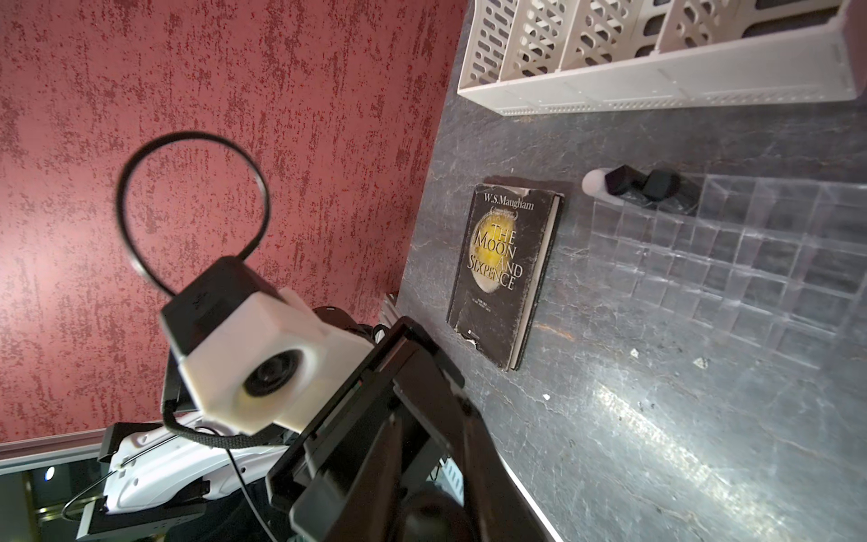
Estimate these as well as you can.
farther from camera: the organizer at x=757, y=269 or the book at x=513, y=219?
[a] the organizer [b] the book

[b] the book

